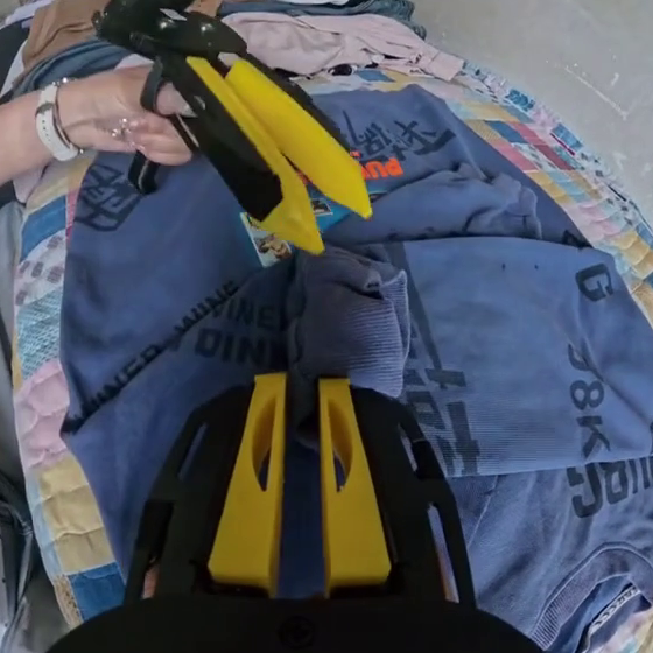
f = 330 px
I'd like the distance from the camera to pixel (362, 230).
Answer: 28.8 cm
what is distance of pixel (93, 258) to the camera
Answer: 23.1 cm
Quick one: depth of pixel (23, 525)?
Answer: 25.4 cm
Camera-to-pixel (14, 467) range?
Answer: 28.9 cm
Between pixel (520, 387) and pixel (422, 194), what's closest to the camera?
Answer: Pixel (520, 387)
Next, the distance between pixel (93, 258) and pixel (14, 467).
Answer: 34.3 cm
